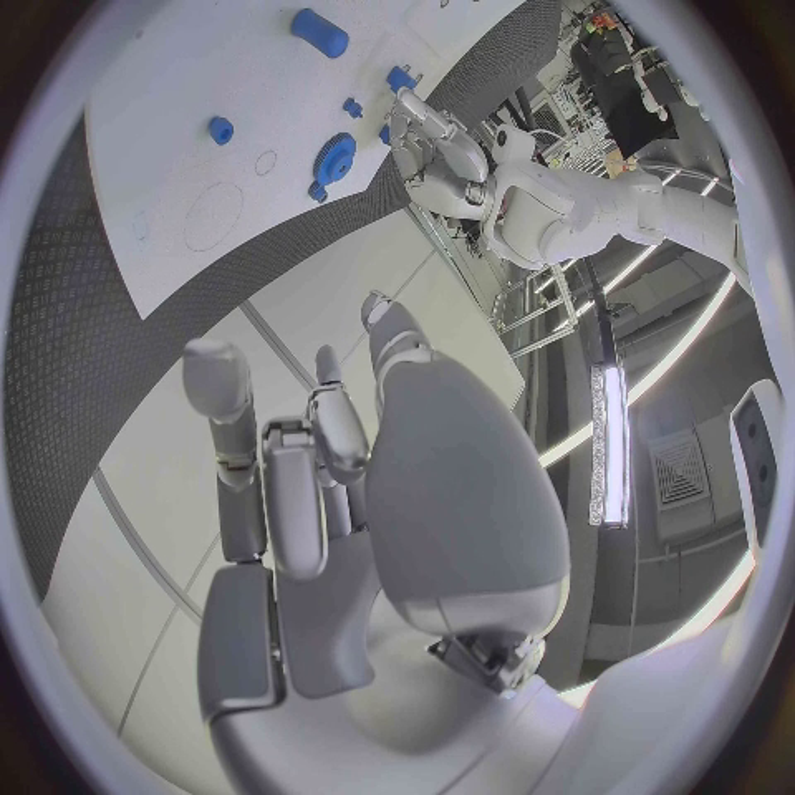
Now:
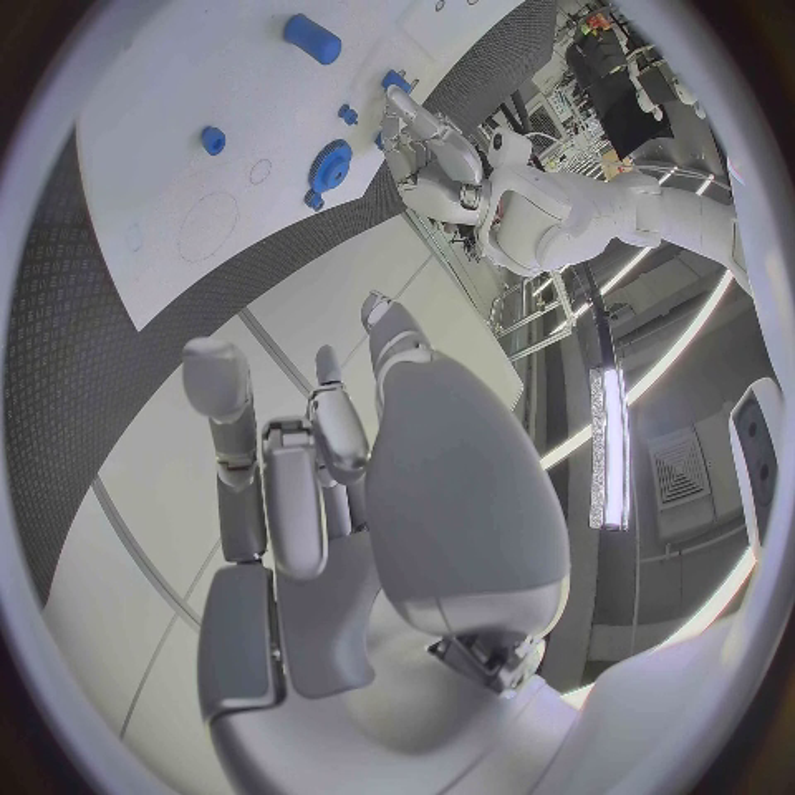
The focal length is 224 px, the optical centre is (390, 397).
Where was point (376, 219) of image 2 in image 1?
[380, 212]
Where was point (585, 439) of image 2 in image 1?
[585, 437]
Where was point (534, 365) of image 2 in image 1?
[535, 361]
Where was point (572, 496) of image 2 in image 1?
[571, 494]
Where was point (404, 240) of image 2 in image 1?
[408, 235]
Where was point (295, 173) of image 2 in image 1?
[300, 165]
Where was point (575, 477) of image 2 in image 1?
[575, 476]
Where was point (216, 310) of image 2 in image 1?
[219, 301]
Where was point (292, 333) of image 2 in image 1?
[294, 327]
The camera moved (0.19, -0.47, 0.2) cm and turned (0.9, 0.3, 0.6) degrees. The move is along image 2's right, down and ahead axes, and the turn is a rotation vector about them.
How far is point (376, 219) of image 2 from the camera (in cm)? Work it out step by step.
In image 1: (380, 212)
Lens distortion: too large to triangulate
Estimated depth ≈ 57.6 cm
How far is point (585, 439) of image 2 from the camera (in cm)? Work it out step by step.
In image 1: (585, 437)
Lens distortion: too large to triangulate
Estimated depth ≈ 117.5 cm
